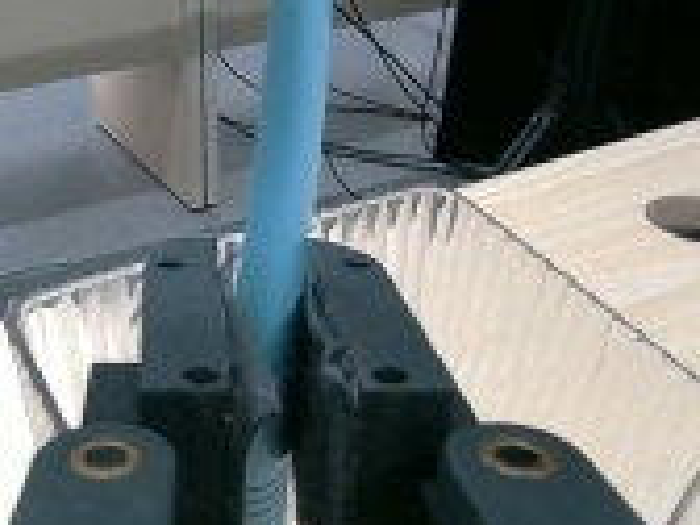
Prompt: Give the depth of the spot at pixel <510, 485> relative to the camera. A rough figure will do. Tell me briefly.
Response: Depth: 71 millimetres.

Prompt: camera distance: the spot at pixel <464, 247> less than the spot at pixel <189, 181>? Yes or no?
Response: yes

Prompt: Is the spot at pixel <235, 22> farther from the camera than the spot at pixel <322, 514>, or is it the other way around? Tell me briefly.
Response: That would be the spot at pixel <235, 22>.

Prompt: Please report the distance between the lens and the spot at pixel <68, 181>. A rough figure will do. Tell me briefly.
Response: Roughly 1968 millimetres.

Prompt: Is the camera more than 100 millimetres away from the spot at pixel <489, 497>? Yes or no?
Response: no

